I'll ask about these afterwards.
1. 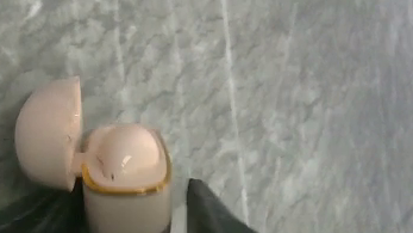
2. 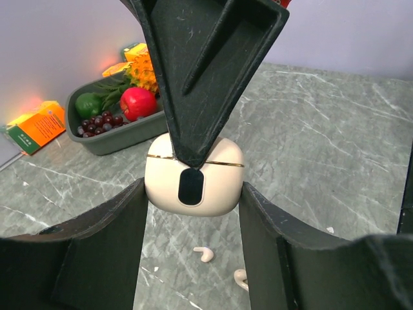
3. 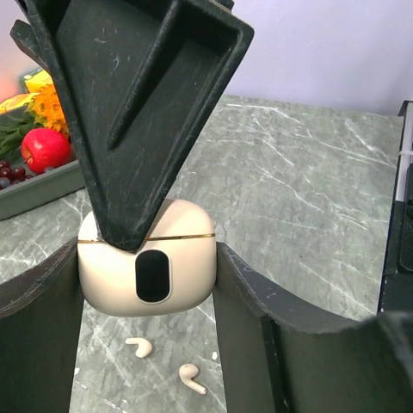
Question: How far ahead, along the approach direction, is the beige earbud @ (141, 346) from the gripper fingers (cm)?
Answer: Looks like 2.8 centimetres.

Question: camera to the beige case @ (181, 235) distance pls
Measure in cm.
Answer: The beige case @ (181, 235) sits about 12.3 centimetres away.

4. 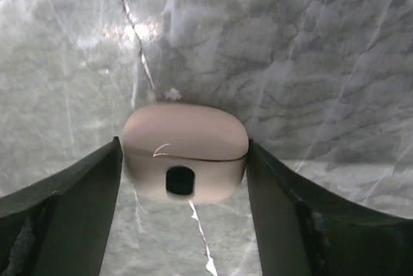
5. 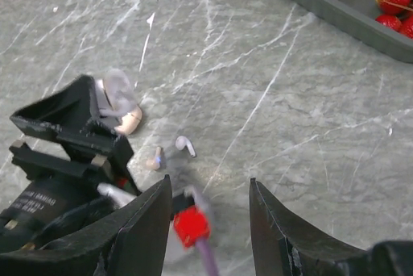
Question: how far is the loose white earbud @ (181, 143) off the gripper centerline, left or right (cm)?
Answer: That's 4.5 centimetres left.

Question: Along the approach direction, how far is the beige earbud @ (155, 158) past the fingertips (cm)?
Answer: The beige earbud @ (155, 158) is 16.8 centimetres ahead.

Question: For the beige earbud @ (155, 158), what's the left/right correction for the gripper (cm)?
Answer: Approximately 8.0 centimetres left.

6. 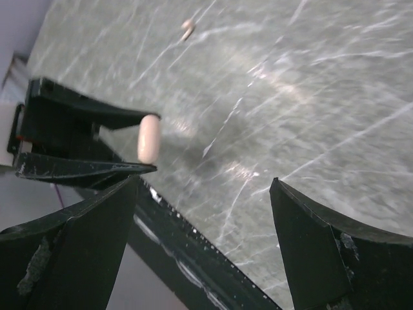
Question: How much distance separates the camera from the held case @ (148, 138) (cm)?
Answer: Approximately 26.1 centimetres.

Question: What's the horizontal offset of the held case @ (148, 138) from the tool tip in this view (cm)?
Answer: Something like 6.0 centimetres left.

